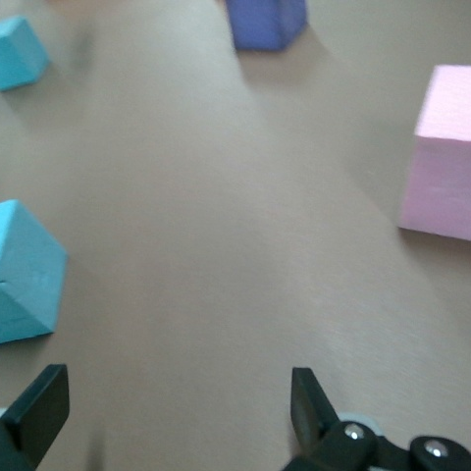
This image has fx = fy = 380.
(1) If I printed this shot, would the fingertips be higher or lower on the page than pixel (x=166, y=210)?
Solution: The fingertips are lower in the shot.
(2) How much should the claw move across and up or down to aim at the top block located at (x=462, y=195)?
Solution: 13.4 cm right and 7.7 cm up, then it's aligned.
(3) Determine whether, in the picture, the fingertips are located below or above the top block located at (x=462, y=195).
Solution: In the picture, the fingertips are below the top block located at (x=462, y=195).
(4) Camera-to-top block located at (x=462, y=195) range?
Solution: 18.2 cm from the camera.
